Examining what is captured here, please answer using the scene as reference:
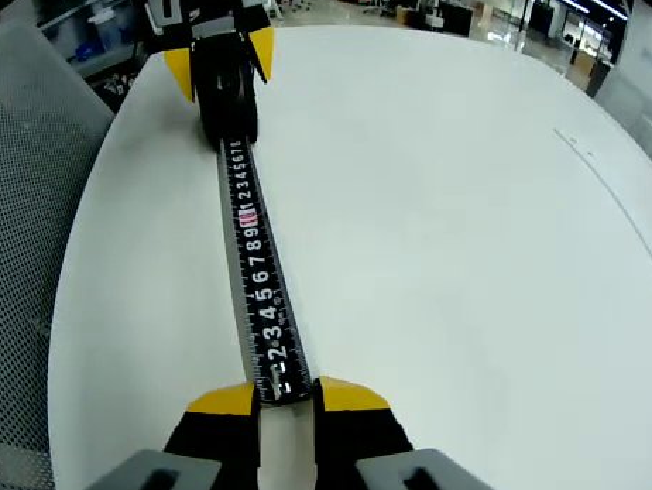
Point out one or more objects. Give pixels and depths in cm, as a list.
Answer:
- black tape measure case (225, 91): 18.5 cm

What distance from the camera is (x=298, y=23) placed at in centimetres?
301.5

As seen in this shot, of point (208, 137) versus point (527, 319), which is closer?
point (527, 319)

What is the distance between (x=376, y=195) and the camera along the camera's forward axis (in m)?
0.202

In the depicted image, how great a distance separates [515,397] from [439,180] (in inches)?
6.43

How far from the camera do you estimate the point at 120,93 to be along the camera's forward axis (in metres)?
0.762

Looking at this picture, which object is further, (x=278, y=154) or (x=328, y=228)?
(x=278, y=154)

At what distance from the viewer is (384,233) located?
7.19 inches

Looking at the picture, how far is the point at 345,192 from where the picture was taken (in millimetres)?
201

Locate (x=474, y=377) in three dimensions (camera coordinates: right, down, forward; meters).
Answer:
(0.080, 0.069, 0.132)

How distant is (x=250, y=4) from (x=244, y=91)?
77 mm

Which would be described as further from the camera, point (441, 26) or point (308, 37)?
point (441, 26)

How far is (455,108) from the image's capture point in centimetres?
30.0

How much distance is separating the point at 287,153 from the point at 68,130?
0.238m

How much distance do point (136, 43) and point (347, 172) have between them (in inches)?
41.45

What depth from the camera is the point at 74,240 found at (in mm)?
162

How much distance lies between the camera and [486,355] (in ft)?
0.456

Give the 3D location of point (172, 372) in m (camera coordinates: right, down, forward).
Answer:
(-0.074, 0.064, 0.123)
